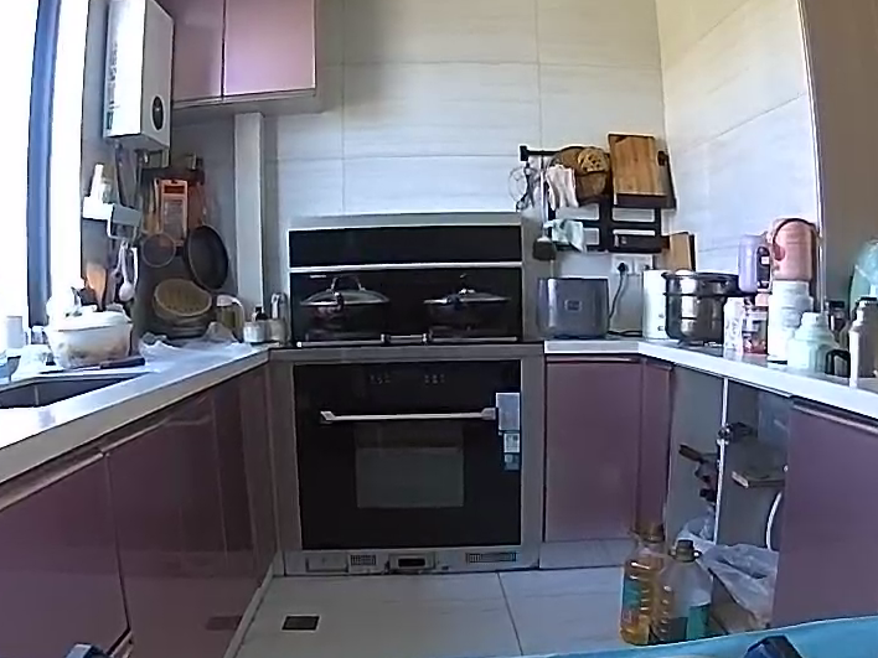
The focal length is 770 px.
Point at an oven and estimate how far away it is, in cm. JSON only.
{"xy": [409, 456], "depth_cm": 253.8}
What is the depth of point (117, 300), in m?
2.308
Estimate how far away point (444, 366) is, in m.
2.485
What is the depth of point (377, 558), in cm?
259.7
